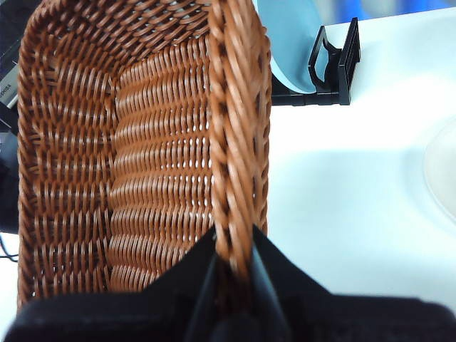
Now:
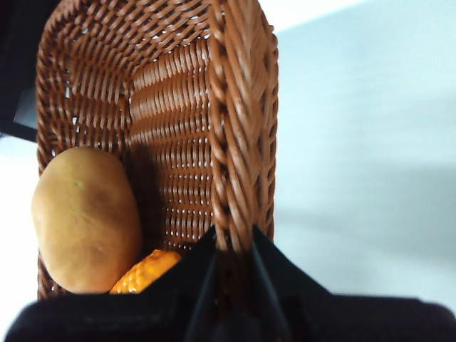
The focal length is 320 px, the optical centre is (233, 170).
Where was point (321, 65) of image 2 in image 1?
[306, 155]
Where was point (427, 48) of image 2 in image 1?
[370, 161]
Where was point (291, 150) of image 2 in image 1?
[278, 202]
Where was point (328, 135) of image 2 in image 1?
[305, 197]
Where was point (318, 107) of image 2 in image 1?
[301, 179]
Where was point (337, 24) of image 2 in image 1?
[320, 134]
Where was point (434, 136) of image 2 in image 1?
[368, 209]
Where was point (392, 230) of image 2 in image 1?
[337, 259]
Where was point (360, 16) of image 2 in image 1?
[334, 134]
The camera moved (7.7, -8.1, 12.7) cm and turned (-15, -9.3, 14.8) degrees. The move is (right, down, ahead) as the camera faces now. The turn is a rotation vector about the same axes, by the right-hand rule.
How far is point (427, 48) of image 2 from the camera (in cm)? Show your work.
Same point in image 1: (370, 161)
Lens distortion: small
Without the rotation = (370, 161) rotated by (15, 9.3, -14.8) degrees = (427, 22)
Parallax in y = 22 - 48 = -26 px
Pixels from centre = 22 - 170 = -148 px
Depth = (focal length * move down - pixels from centre * move ahead) / parallax = (320 * (-8.1) - (-148) * 12.7) / (-26) = (-2592 - (-1879.6)) / (-26) = -712.4 / (-26) = 27.4 cm
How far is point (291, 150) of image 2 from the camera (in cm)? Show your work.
Same point in image 1: (278, 202)
Lens distortion: small
Without the rotation = (278, 202) rotated by (15, 9.3, -14.8) degrees = (329, 98)
Parallax in y = 98 - 150 = -52 px
Pixels from centre = 98 - 170 = -72 px
Depth = (focal length * move down - pixels from centre * move ahead) / parallax = (320 * (-8.1) - (-72) * 12.7) / (-52) = (-2592 - (-914.4)) / (-52) = -1677.6 / (-52) = 32.3 cm
